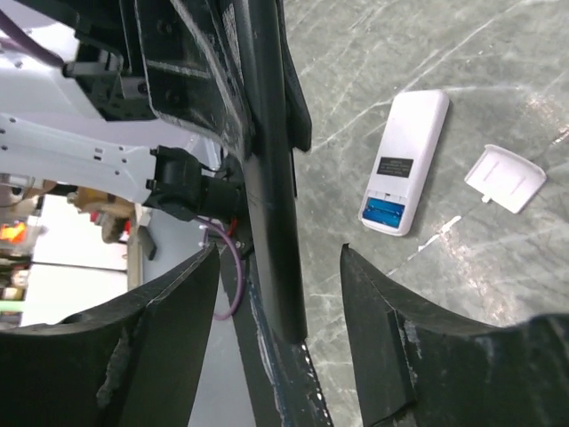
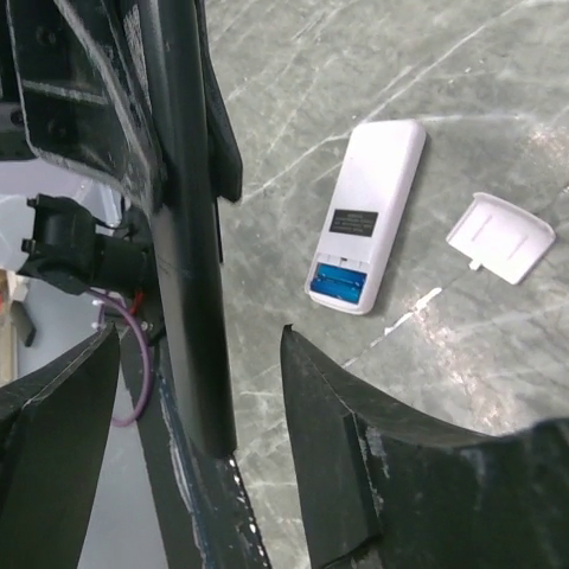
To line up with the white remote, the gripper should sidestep right.
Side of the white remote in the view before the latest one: right.
